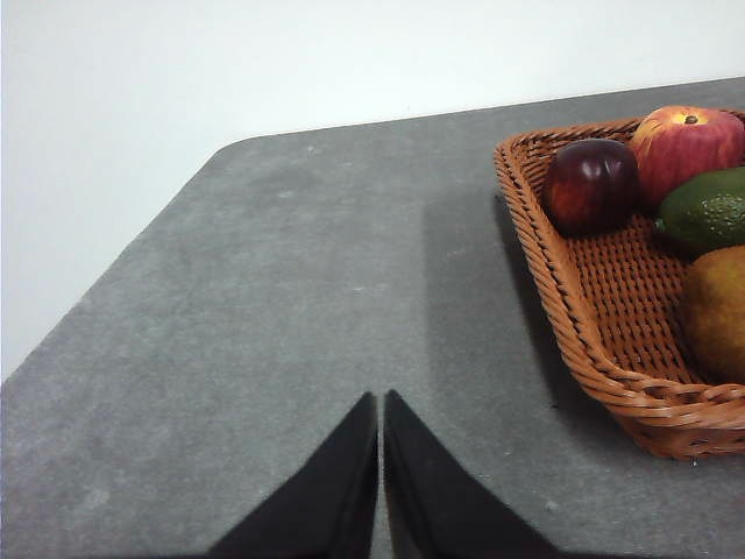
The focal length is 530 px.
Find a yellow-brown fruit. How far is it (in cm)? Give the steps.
Location: (712, 313)
Opposite edges: (711, 252), (711, 374)
Span in the image = 374 - 252 = 122 px
Real span ~ 6.0 cm
Depth = focal length * real span / span in the image = 530 * 6.0 / 122 = 26.1 cm
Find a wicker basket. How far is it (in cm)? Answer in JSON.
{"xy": [582, 349], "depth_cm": 21.4}
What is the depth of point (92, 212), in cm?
78.7
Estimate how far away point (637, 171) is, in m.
0.350
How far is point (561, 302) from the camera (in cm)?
24.4
